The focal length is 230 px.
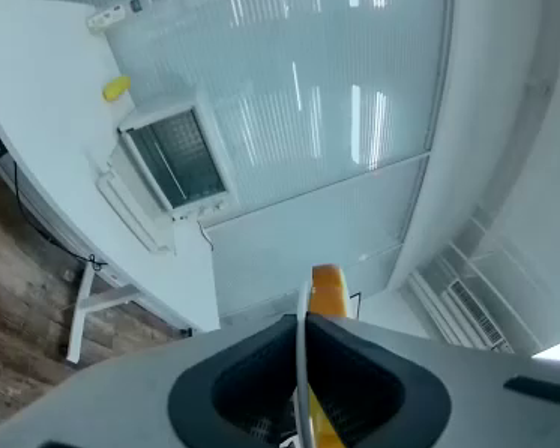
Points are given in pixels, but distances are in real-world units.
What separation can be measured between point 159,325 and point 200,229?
1.03m

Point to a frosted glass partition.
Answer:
[304, 72]

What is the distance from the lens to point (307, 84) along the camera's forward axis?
88.5 centimetres

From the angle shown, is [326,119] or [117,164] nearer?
[117,164]

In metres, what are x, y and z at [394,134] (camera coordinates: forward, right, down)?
(1.194, 0.679, -0.527)

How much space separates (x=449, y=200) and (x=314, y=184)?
4.881ft

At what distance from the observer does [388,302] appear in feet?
9.34

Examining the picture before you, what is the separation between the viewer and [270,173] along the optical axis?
3.815 feet

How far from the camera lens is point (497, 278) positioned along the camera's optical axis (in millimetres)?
1891

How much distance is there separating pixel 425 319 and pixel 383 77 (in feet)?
9.43

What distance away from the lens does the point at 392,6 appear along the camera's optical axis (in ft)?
2.27

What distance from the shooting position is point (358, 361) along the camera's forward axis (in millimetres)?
70

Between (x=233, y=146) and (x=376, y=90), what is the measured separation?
30.22 inches

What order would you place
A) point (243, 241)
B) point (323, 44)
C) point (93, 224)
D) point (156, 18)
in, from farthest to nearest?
point (243, 241)
point (323, 44)
point (156, 18)
point (93, 224)

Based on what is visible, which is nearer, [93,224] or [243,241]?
[93,224]

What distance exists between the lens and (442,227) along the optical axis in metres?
2.12

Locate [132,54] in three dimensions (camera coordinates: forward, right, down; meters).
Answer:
(0.631, -0.556, -0.610)

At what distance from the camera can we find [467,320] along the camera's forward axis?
6.787 feet
